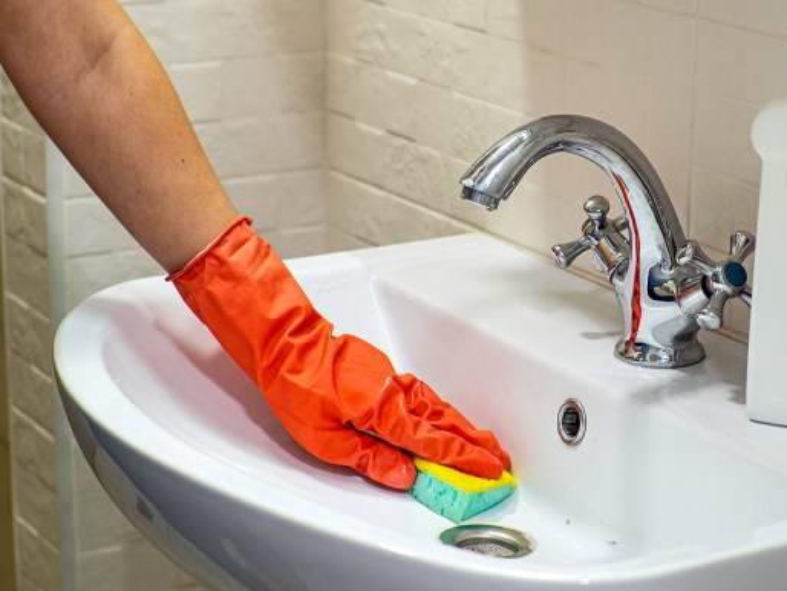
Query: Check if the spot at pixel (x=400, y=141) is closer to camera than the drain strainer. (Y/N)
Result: N
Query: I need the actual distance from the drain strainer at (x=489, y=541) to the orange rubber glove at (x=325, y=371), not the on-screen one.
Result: 0.16 m
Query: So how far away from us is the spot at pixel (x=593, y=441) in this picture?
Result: 1.62 m
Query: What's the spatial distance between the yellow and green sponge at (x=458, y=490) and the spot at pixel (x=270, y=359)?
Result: 0.16 m
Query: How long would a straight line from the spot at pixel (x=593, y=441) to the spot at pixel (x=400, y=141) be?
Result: 0.49 m
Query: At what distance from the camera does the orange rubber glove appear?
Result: 1.63 m
